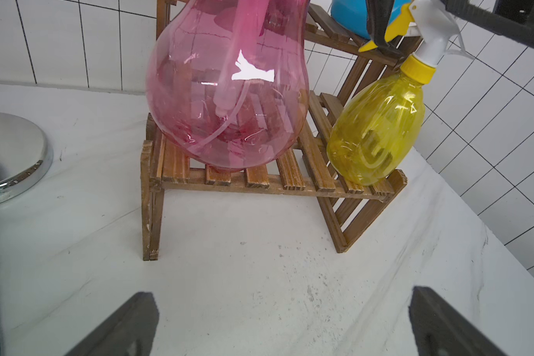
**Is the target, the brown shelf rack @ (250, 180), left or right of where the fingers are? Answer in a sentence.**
The answer is left.

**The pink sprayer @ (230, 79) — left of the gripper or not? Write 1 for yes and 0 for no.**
1

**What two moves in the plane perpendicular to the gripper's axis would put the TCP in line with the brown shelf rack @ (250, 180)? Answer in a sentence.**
To center the brown shelf rack @ (250, 180) on the tool axis, the gripper moves 2.0 cm to the left and 5.1 cm down.

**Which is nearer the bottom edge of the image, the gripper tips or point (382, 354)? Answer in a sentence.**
Point (382, 354) is closer to the bottom edge than the gripper tips.

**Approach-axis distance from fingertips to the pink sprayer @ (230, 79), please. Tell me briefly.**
13.6 cm.

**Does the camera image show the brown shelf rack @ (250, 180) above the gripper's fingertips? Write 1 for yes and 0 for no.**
1.

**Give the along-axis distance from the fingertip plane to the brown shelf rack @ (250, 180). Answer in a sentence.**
The brown shelf rack @ (250, 180) is 15.6 cm ahead.

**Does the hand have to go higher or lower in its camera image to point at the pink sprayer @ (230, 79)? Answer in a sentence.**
The answer is up.

